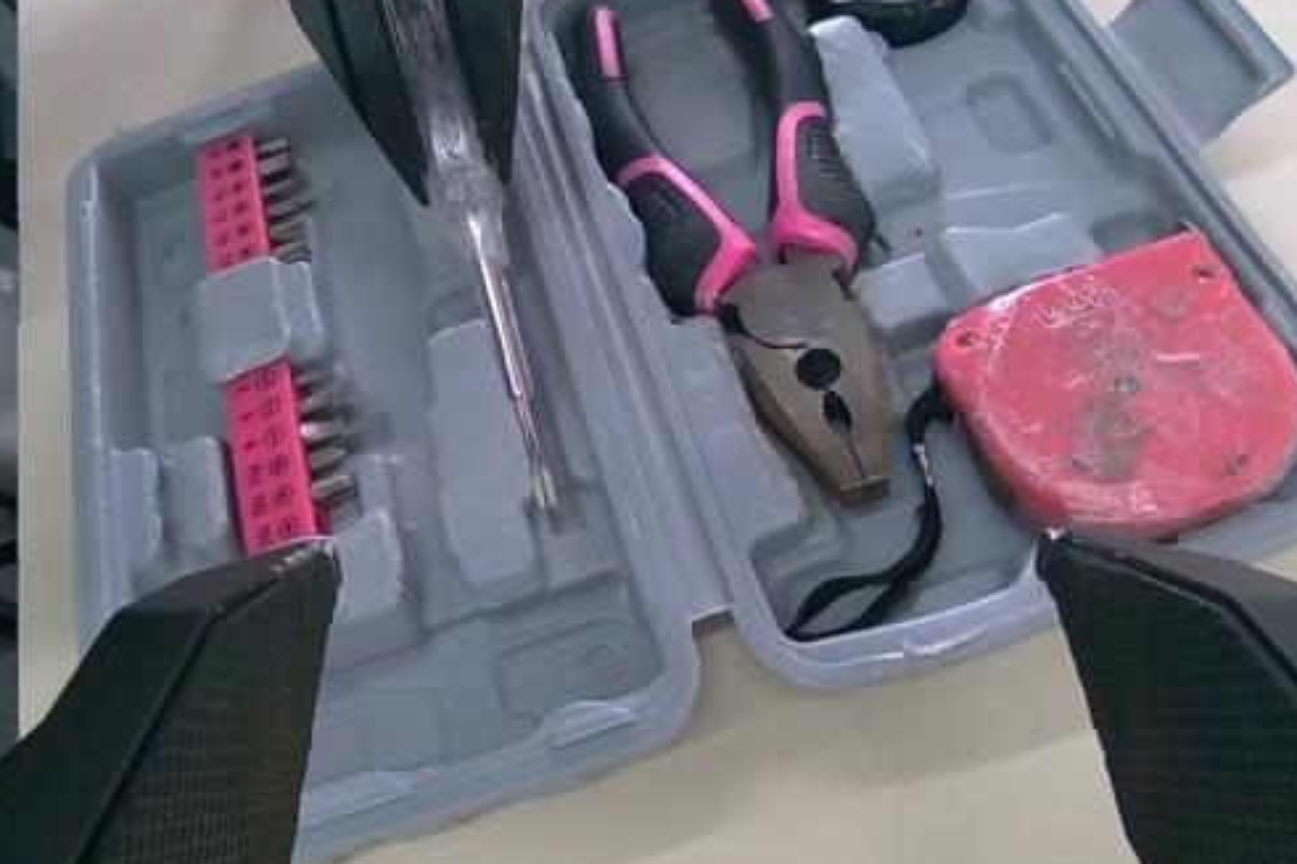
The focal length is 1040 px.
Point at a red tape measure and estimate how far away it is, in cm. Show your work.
Location: (1118, 387)
Endpoints: (983, 464), (1274, 332)
Size in pixels = √((1274 − 983)² + (464 − 332)²) = 320 px
Actual size ≈ 5.7 cm
Distance from the camera = focal length × actual size ÷ size in pixels = 1040 × 5.7 ÷ 320 = 18.5 cm
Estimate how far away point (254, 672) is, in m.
0.079
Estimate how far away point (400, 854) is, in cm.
20.6
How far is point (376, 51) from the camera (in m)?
0.191
